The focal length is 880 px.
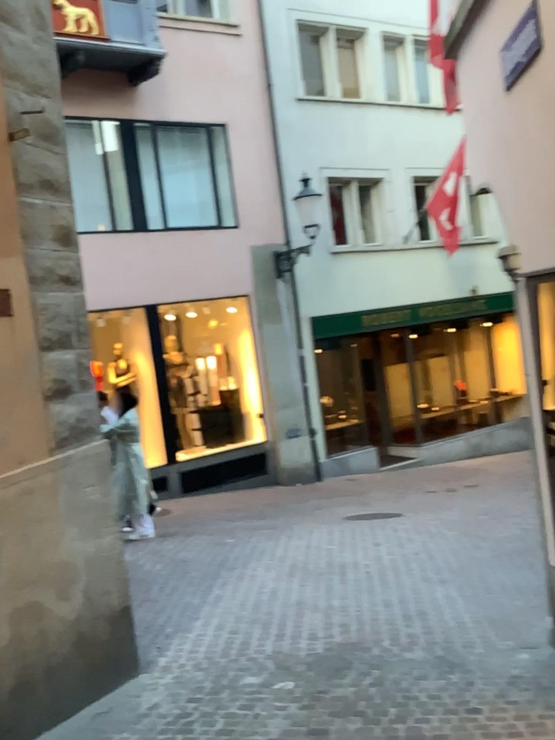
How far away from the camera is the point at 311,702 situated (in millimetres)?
4260

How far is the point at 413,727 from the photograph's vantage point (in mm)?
3848

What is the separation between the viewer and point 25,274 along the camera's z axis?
14.6 feet

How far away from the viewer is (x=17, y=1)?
4593 mm

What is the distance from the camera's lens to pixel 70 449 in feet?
15.4

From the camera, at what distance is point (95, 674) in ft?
15.5

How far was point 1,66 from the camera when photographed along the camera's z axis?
4.37m

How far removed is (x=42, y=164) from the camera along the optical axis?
4.64 metres

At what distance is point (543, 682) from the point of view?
428 cm
